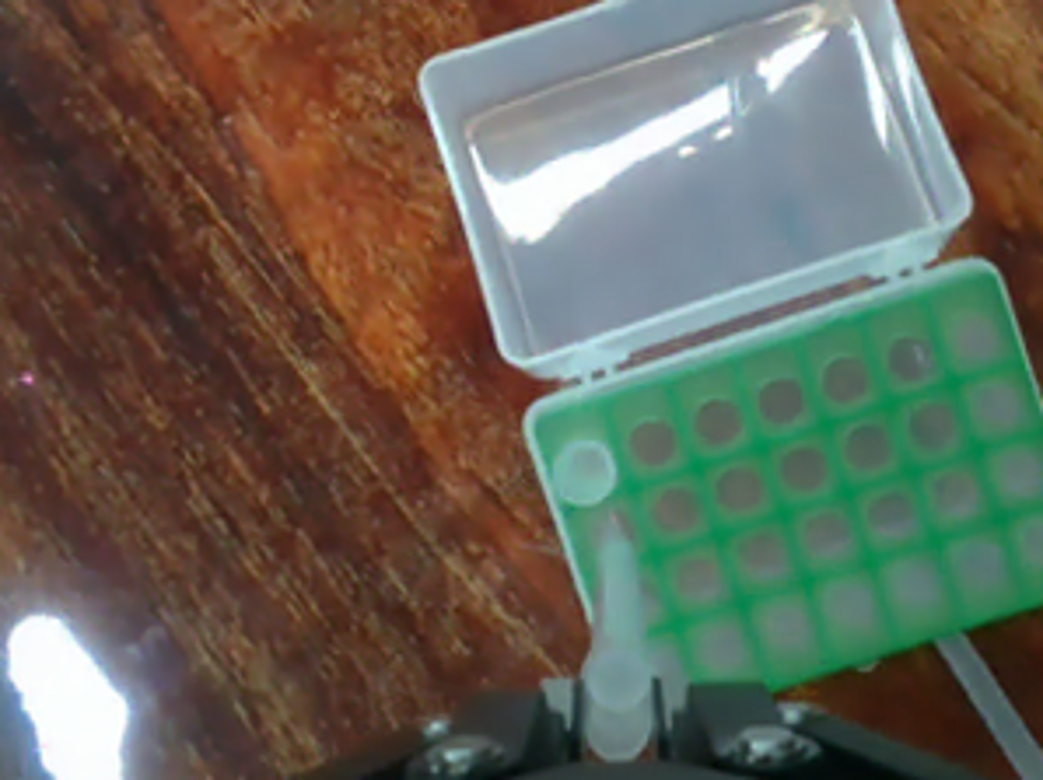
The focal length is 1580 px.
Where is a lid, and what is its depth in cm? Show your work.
Pixel: (691, 141)
Endpoints: (464, 217), (916, 68)
Span in pixels = √((916 − 464)² + (217 − 68)²) = 476 px
Real span ≈ 15.8 cm
Distance from the camera = focal length × real span / span in pixels = 1580 × 15.8 / 476 = 52.4 cm
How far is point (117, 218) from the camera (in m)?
0.555
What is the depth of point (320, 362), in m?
0.555
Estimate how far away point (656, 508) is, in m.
0.417
